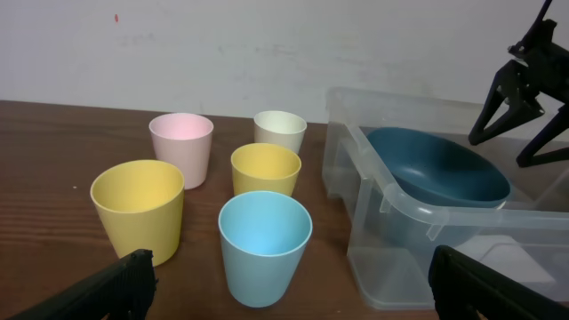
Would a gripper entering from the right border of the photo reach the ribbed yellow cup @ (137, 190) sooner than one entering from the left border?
no
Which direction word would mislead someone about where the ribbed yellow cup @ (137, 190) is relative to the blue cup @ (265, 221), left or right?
right
